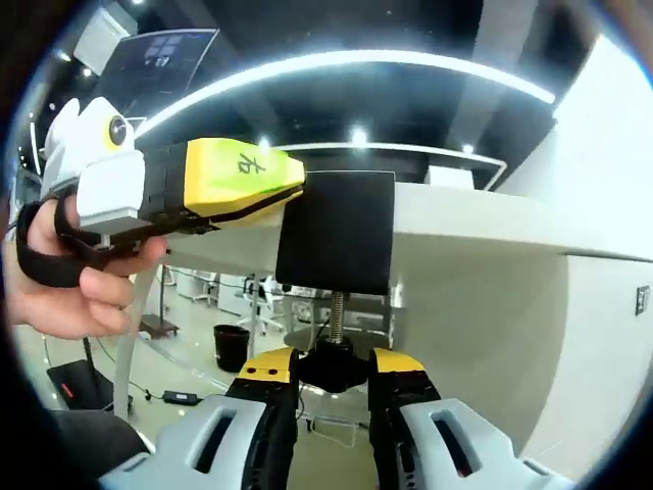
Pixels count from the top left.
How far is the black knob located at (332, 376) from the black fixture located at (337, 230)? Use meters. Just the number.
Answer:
0.069
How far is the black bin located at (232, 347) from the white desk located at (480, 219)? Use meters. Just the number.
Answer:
1.416
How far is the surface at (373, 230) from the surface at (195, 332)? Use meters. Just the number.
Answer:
2.202
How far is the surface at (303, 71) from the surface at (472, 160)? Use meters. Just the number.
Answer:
2.773
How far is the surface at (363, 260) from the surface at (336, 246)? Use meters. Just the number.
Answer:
0.012
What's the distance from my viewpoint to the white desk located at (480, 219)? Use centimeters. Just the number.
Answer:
8.0
